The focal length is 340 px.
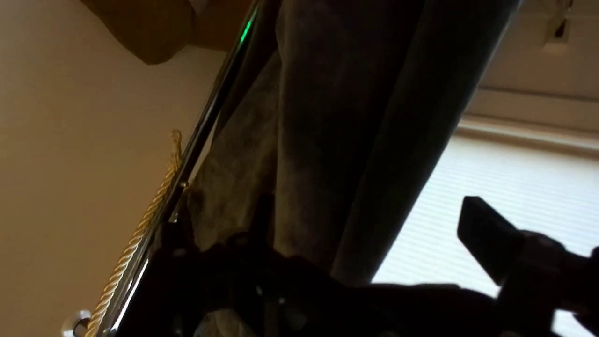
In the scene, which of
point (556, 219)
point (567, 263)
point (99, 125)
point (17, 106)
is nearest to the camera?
point (567, 263)

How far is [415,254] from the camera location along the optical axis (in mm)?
980

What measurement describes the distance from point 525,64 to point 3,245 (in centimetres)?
195.3

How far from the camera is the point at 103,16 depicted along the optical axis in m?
1.314

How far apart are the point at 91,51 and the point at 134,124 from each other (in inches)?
12.85

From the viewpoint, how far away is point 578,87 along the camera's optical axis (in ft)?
3.524

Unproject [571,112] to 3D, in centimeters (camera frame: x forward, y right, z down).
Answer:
(106.1, 83.1, -17.8)

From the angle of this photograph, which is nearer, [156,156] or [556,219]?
[556,219]

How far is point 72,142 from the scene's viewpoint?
1.374m

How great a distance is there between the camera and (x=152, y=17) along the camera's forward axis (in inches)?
52.79

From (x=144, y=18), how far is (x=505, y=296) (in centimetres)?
154.9

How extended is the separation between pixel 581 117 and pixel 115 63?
1696 mm

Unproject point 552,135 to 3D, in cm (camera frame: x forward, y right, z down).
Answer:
(104.5, 76.1, -10.4)

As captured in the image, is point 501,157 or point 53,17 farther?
point 53,17

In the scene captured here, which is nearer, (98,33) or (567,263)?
(567,263)

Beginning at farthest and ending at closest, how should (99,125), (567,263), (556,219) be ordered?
(99,125), (556,219), (567,263)

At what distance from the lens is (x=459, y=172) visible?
3.527 ft

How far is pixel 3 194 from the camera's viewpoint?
4.048 feet

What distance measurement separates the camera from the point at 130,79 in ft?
4.863

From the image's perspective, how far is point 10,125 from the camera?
1.214m

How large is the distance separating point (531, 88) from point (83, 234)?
1.775 metres

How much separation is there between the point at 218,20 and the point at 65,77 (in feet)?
2.059

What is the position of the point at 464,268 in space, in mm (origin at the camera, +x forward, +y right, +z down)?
(925, 436, 268)
